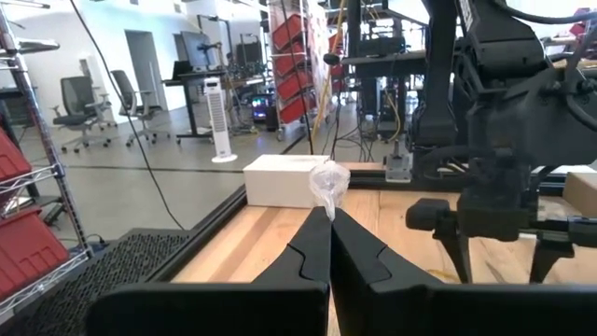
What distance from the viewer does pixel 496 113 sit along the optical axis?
0.277 metres

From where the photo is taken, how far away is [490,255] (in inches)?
16.46

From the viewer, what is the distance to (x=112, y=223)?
217.7 cm

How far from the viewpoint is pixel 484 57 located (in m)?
0.306

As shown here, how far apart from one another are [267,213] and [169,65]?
510.9cm

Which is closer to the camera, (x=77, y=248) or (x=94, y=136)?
(x=77, y=248)

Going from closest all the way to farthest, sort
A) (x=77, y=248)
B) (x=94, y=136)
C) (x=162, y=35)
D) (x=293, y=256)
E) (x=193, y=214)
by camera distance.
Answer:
(x=293, y=256) → (x=77, y=248) → (x=193, y=214) → (x=94, y=136) → (x=162, y=35)

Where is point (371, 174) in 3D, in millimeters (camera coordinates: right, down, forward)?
(161, 8, 686)

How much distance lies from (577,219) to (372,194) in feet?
1.213

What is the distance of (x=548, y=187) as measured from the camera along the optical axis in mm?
558

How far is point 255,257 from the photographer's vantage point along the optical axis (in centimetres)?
45.9

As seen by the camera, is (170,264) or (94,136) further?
(94,136)

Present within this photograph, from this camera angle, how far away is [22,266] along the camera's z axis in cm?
94.0

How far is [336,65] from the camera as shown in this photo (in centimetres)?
111.0

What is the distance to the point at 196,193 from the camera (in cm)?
257.2

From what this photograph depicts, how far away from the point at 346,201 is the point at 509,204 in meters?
0.362

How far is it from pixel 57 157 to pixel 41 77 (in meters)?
4.758

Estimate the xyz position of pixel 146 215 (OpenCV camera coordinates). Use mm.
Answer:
(-1158, 334, 2262)

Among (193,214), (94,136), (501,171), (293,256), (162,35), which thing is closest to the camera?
(293,256)

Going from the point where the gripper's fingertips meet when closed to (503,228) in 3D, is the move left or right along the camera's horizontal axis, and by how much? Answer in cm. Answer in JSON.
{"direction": "right", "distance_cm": 16.8}

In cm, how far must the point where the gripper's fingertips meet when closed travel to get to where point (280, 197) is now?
49.3

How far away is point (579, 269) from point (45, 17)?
6148 mm

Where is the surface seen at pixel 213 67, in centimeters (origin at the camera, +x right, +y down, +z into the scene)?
(-111.2, -130.6, 382.0)

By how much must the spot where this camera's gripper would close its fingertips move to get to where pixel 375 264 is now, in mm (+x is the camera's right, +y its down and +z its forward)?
(6, 1, -44)

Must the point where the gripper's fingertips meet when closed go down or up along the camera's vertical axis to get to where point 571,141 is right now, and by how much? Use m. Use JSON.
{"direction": "up", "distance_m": 0.041}

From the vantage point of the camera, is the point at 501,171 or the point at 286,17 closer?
the point at 501,171

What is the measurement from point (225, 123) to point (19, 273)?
98.20 inches
